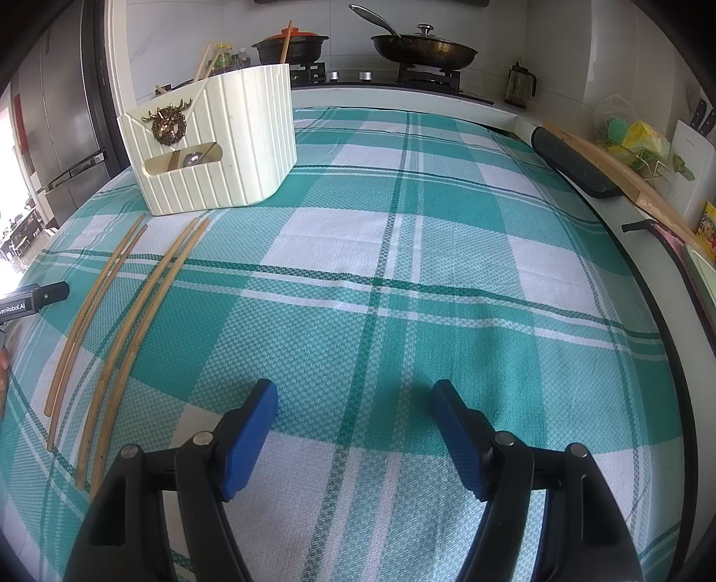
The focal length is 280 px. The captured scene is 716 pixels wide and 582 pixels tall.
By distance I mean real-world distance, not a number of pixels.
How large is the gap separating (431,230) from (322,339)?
0.120 metres

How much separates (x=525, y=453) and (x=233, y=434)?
0.089m

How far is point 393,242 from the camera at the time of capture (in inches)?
7.31

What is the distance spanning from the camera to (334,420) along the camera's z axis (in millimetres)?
112

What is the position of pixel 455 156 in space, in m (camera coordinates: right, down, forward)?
(0.137, -0.205, 0.310)

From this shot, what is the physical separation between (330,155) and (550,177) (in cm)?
33.6

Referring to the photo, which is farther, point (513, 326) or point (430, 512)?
point (513, 326)

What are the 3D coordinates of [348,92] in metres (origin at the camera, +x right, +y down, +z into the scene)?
(-0.009, -0.471, 0.460)

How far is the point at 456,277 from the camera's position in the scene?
165 mm

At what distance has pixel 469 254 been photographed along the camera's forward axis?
0.179 meters

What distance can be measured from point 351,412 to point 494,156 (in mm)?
412

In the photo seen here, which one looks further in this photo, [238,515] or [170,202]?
[170,202]

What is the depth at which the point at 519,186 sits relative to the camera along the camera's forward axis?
0.265 meters

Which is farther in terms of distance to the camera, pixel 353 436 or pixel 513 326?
pixel 513 326

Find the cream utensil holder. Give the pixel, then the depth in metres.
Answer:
(215,148), 0.175 metres

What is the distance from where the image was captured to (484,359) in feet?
0.418

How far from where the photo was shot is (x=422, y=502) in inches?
3.45

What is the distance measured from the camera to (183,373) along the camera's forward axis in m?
0.123
